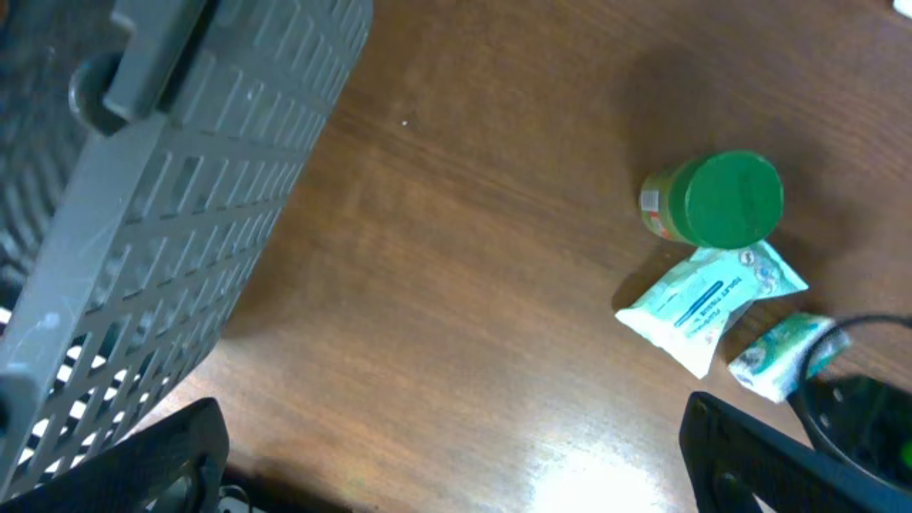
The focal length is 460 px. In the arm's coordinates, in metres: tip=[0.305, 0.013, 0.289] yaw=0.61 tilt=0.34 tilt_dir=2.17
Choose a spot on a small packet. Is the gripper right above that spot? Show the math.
Small packet: pixel (777, 355)
Spot straight below the gripper: (456, 257)
Error right in the picture ~ 0.261 m
Error up in the picture ~ -0.075 m
Picture right, in the arm's axes = (cos(yaw), sin(yaw)) = (cos(0.61), sin(0.61)) = (0.820, 0.573)
Picture up, in the arm's axes = (-sin(yaw), cos(yaw)) = (-0.573, 0.820)
Move = error right * picture right + error up * picture up = 0.261 * (0.820, 0.573) + (-0.075) * (-0.573, 0.820) = (0.257, 0.088) m
New position = tip + move = (0.305, 0.013) + (0.257, 0.088) = (0.562, 0.101) m
Length of the move = sqrt(0.257**2 + 0.088**2) = 0.272 m
Lined up (within 0.02 m)? 0.272 >= 0.02, so no
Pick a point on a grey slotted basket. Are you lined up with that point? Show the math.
Grey slotted basket: pixel (157, 185)
Spot straight below the gripper: (456, 257)
Error right in the picture ~ -0.109 m
Error up in the picture ~ 0.050 m
Picture right, in the arm's axes = (cos(yaw), sin(yaw)) = (cos(0.61), sin(0.61)) = (0.820, 0.573)
Picture up, in the arm's axes = (-sin(yaw), cos(yaw)) = (-0.573, 0.820)
Move = error right * picture right + error up * picture up = -0.109 * (0.820, 0.573) + 0.050 * (-0.573, 0.820) = (-0.118, -0.021) m
New position = tip + move = (0.305, 0.013) + (-0.118, -0.021) = (0.187, -0.008) m
Length of the move = sqrt((-0.118)**2 + (-0.021)**2) = 0.120 m
Lined up (within 0.02 m)? 0.120 >= 0.02, so no
